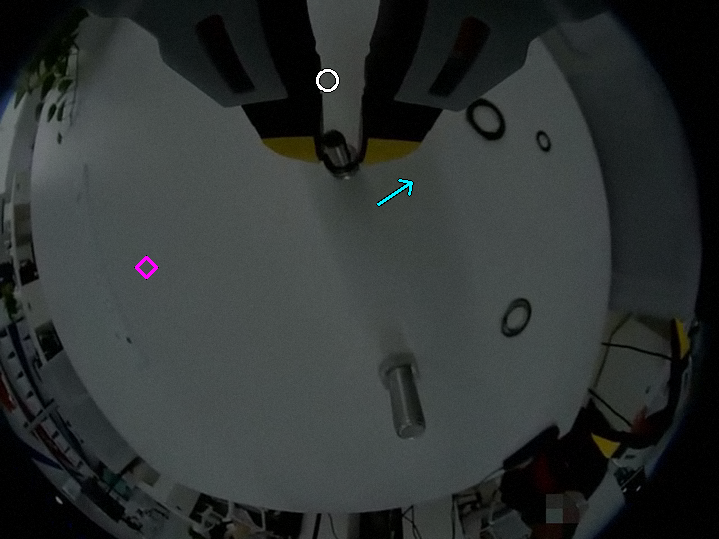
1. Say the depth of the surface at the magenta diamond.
Approximately 6.7 inches
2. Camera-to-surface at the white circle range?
Approximately 5.2 inches
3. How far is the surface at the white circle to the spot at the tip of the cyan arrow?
Approximately 3.8 inches
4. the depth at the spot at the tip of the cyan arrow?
Approximately 5.8 inches
